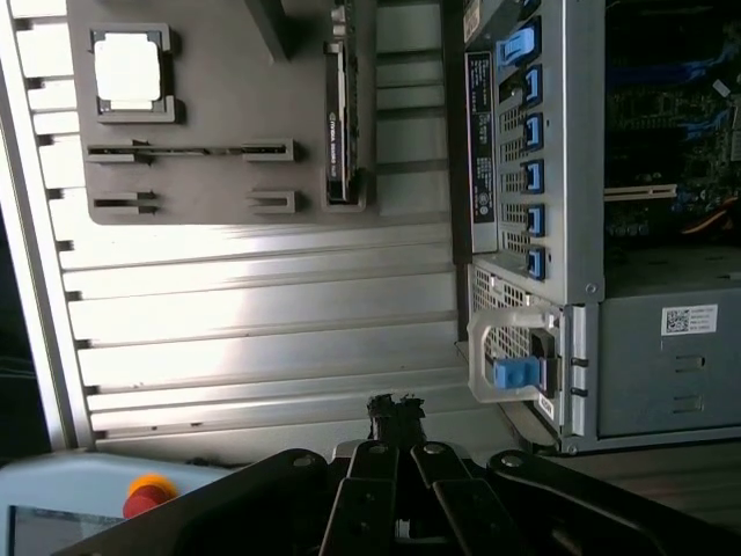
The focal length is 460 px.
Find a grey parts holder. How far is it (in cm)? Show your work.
Pixel: (229, 147)
Opposite edges: (79, 112), (375, 112)
Size in pixels = 375 - 79 = 296 px
Real size ≈ 21.7 cm
Depth = focal length * real size / size in pixels = 460 * 21.7 / 296 = 33.7 cm
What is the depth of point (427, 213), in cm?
35.4
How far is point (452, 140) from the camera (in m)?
0.336
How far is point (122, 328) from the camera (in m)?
0.366
